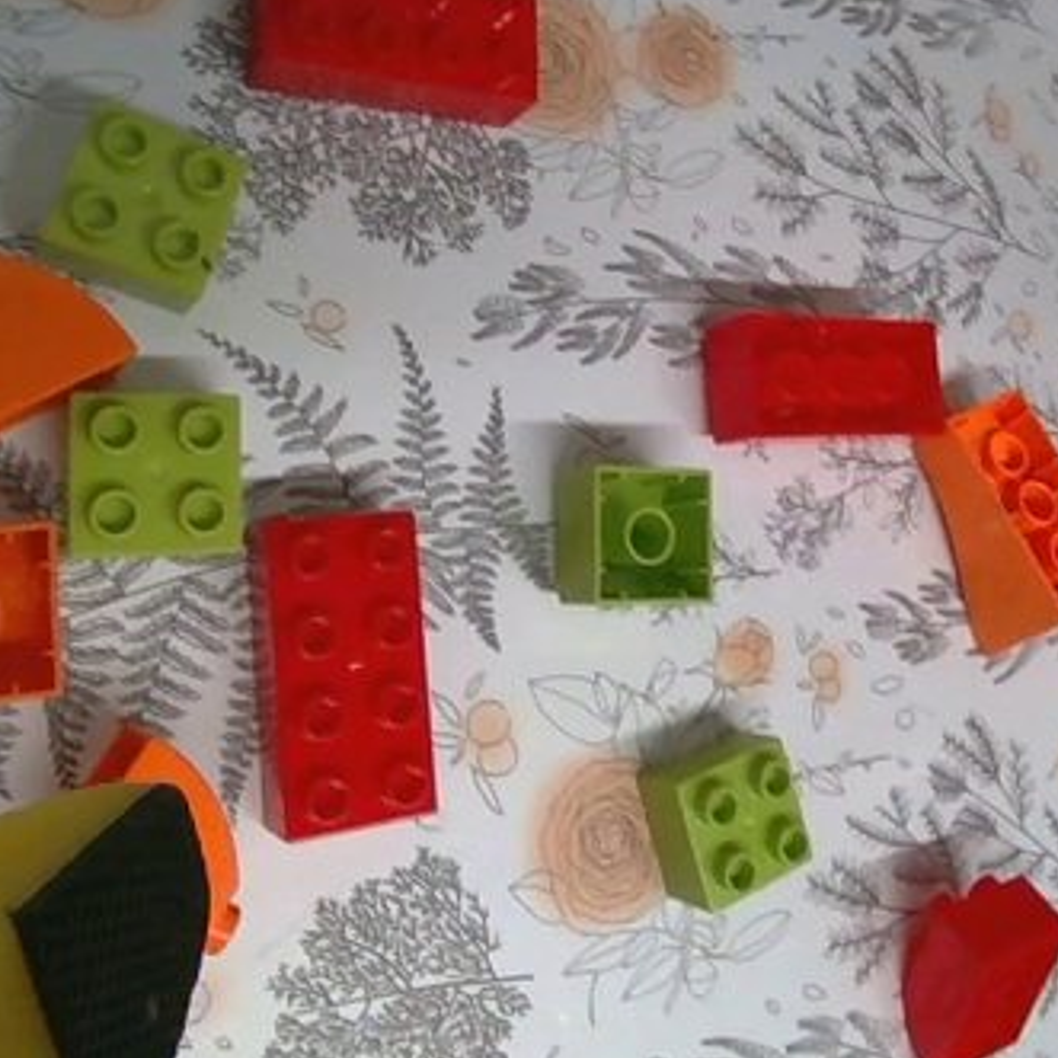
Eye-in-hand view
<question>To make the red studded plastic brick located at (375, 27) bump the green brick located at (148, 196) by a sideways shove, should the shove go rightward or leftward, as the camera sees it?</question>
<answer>Leftward</answer>
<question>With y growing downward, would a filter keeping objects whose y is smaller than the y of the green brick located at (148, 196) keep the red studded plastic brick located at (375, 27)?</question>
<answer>Yes</answer>
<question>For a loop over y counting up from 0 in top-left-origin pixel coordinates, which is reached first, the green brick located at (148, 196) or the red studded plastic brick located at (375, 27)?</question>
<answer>The red studded plastic brick</answer>
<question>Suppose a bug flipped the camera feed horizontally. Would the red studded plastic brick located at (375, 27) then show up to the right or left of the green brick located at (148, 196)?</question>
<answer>Left</answer>
